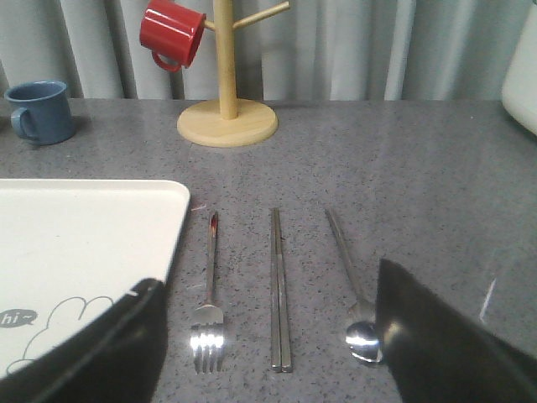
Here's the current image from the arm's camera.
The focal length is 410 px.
- Is the fork at column 207, row 316 to the right or left of the gripper in the image?
- left
- To reach the tray at column 80, row 241, does the spoon at column 362, row 342 need to go left or right, judging by the image?
- left
- Image-space vertical direction needed to move the fork at column 207, row 316 onto the tray at column 80, row 241: up or down?
- up
- Is 20 centimeters forward too short, in the sense that the gripper's fingertips would stop short of the tray at column 80, row 241? True or false?
- true
- To head to the tray at column 80, row 241, should the spoon at column 362, row 342 move down or up in the image?
- up
